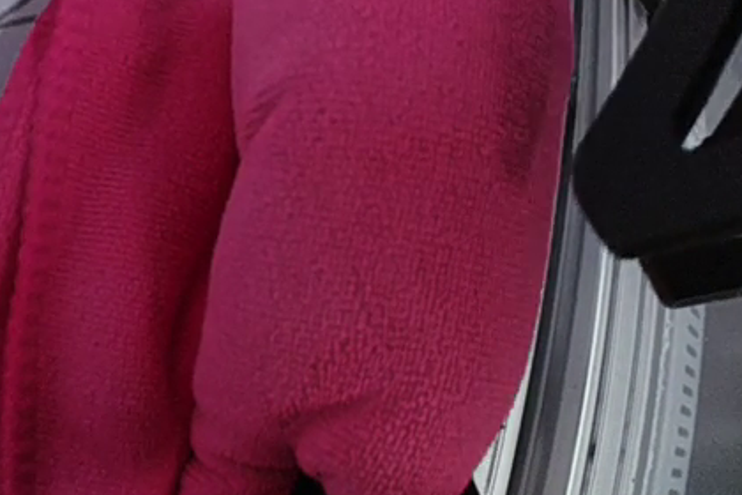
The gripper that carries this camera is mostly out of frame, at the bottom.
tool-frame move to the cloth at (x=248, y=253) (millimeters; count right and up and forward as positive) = [-18, 45, 2]
